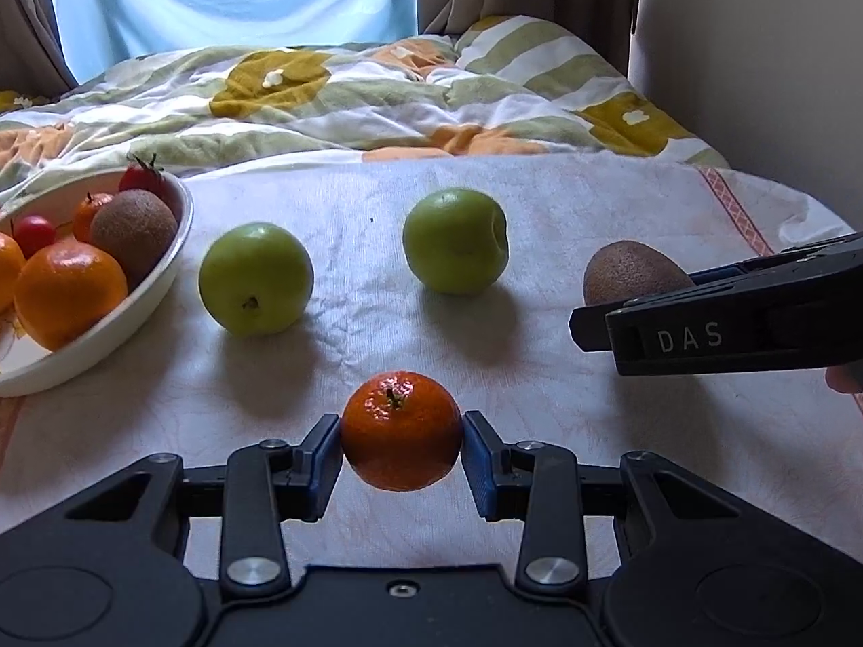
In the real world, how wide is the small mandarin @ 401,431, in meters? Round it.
Approximately 0.03 m.
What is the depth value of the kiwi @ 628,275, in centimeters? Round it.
Looks like 20 cm.
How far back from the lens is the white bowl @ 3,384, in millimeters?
The depth is 180 mm.
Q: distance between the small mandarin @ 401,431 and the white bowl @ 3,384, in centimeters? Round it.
Looks like 19 cm.
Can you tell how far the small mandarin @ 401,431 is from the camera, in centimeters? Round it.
It's 13 cm away.
